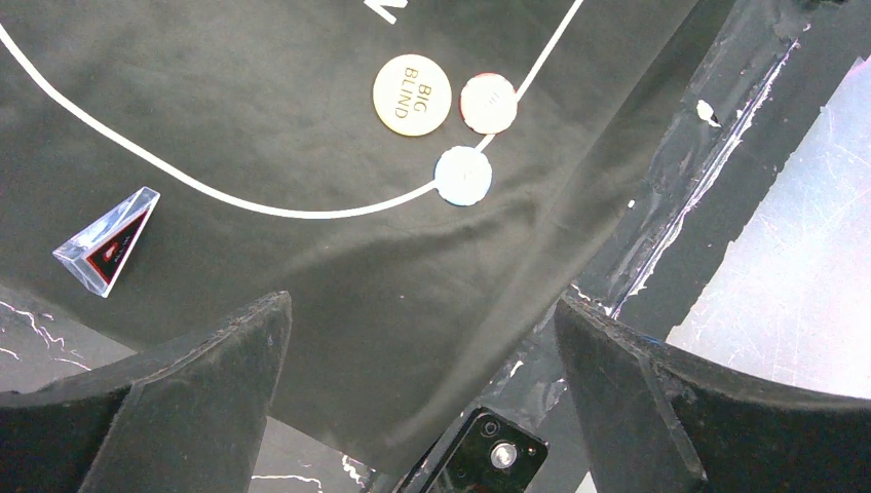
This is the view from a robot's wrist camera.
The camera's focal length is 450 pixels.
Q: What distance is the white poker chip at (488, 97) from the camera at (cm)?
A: 29.7 cm
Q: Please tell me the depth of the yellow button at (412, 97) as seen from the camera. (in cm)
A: 28.6 cm
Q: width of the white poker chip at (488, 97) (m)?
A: 0.039 m
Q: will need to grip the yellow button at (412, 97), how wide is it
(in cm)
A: 5.0 cm
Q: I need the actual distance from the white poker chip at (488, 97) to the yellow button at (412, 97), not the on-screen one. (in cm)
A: 5.2 cm
